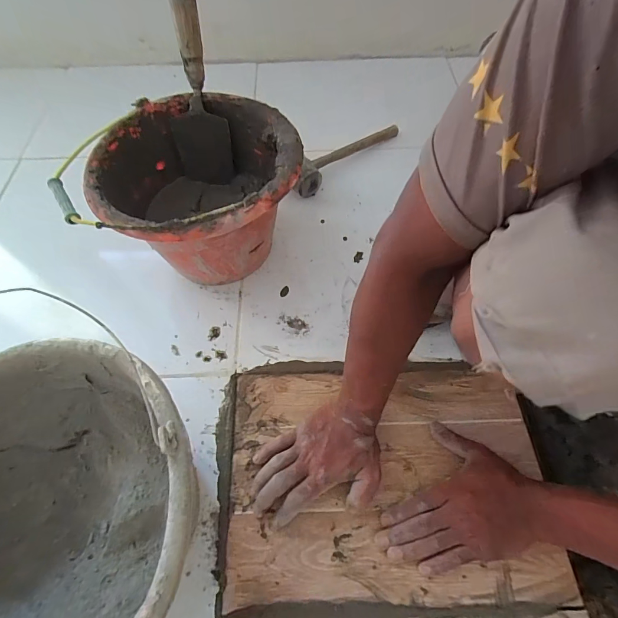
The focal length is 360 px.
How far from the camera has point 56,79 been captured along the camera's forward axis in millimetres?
988

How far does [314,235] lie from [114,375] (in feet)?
1.348

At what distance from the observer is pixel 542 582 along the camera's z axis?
0.417m

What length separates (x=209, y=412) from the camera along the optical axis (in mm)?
509

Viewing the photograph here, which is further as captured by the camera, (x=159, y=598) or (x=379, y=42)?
(x=379, y=42)

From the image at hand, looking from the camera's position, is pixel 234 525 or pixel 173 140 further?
pixel 173 140

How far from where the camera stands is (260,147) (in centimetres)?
57.1

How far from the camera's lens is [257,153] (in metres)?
0.580

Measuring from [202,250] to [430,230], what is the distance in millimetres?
325

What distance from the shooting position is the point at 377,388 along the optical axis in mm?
408

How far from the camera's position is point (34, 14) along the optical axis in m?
0.794

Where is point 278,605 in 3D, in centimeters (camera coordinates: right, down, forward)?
(-3.5, 32.9, 40.7)

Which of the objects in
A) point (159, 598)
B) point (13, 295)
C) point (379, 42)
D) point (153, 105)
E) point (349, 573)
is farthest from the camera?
point (13, 295)

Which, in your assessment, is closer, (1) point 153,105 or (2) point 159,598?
(2) point 159,598

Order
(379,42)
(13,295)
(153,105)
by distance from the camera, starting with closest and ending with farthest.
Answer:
1. (153,105)
2. (379,42)
3. (13,295)

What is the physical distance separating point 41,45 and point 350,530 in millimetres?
1254

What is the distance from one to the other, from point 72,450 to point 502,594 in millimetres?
507

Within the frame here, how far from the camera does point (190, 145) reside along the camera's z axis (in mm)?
576

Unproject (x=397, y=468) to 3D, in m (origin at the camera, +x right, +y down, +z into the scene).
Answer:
(0.114, 0.205, 0.474)

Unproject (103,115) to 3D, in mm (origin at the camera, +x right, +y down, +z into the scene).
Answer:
(-650, -612, 1117)

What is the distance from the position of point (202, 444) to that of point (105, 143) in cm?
43.5

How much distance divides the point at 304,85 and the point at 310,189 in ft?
1.809

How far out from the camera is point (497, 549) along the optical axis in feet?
1.371
